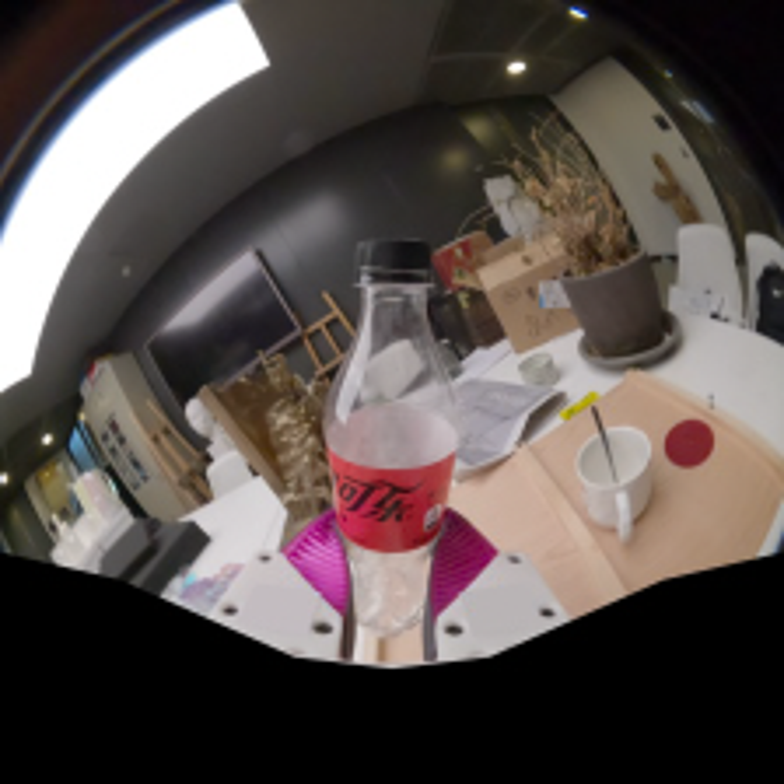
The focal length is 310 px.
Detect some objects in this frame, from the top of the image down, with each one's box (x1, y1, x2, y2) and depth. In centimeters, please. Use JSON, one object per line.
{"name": "potted dried plant", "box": [500, 116, 665, 357], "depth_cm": 41.2}
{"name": "cardboard box", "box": [476, 238, 578, 354], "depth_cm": 76.7}
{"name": "black television screen", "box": [147, 252, 301, 406], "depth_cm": 231.8}
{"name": "small glass cup", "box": [518, 354, 560, 385], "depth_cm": 59.3}
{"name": "wooden easel", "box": [147, 399, 214, 508], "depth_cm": 232.9}
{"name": "white plaster bust", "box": [186, 399, 238, 458], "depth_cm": 222.2}
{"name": "white mug", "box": [574, 427, 651, 542], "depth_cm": 22.8}

